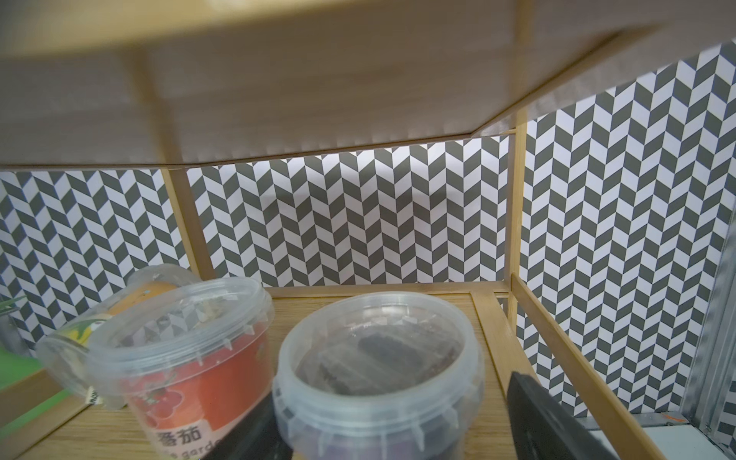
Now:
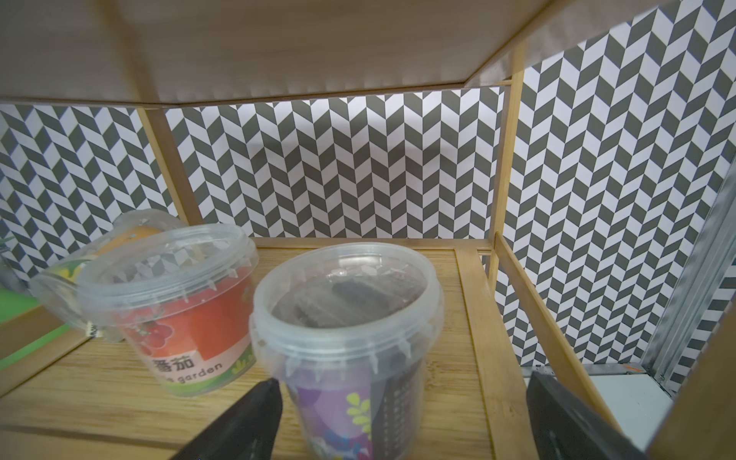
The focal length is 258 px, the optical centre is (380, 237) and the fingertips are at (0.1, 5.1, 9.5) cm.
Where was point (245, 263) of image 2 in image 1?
[262, 318]
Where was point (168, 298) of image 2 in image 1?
[181, 361]
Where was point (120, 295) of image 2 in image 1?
[132, 360]
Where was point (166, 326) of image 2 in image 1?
[176, 392]
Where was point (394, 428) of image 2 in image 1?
out of view
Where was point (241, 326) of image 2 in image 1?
[254, 389]
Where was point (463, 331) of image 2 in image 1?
[493, 385]
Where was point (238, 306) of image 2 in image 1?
[252, 366]
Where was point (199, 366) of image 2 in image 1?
[207, 437]
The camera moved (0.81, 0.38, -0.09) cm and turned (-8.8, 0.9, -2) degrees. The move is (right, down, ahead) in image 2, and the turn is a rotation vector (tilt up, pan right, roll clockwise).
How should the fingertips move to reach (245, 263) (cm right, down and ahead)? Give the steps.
Match in image 1: (262, 318)
Lens distortion: small
With the camera's turn undone = (262, 318) rotated by (8.8, -0.9, 2) degrees = (259, 273)
Shift in x = 259 - 245 = 14 px
Pixels from centre = 259 - 380 = -121 px
Depth = (focal length * move right - pixels from centre * move ahead) / shift = (258 * 0.81 - (-121) * (-0.09)) / 14 = (208.98 - 10.89) / 14 = 198.09 / 14 = 14.1 cm
Right of the camera = (x - centre x) * depth / focal length = (245 - 380) * 14.1 / 258 = -7.4 cm
Down from the camera = (y - centre y) * depth / focal length = (263 - 237) * 14.1 / 258 = 1.4 cm
Offset = (right, down, depth) - fingertips = (-7.4, 1.4, 14.1) - (0.1, 5.1, 9.5) = (-7.5, -3.7, 4.6) cm
Would the fingertips close on that exact spot? no
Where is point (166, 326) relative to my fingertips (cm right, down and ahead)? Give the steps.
Match in image 1: (176, 392)
Lens distortion: small, but non-square pixels can throw off triangulation
Depth: about 11.6 cm
Right of the camera: about -9.7 cm
Down from the camera: about 3.7 cm
Offset = (right, down, depth) - fingertips = (-9.7, 3.7, 11.6) - (0.1, 5.1, 9.5) = (-9.8, -1.4, 2.1) cm
Would the fingertips close on that exact spot? no
